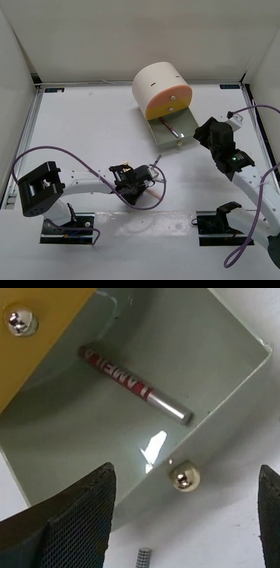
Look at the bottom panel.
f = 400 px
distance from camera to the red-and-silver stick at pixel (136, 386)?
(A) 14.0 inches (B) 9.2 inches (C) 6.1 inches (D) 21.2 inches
A
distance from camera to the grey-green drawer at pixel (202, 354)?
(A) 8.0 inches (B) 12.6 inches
B
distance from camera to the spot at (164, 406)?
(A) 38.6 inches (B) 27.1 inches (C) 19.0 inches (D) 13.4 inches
D
